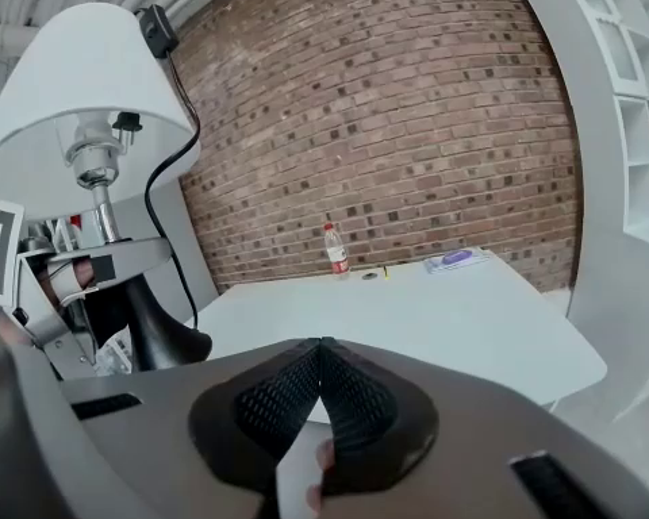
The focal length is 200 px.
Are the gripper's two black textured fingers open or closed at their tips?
The gripper is closed at its tips.
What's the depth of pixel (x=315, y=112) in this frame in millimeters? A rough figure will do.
That's 765 millimetres.
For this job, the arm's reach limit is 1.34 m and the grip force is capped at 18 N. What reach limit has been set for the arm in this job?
1.34 m
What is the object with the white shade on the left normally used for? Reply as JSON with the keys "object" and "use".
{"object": "lamp", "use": "lighting a room"}
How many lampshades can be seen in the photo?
Just one
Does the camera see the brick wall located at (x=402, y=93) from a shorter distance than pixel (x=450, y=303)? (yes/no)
No
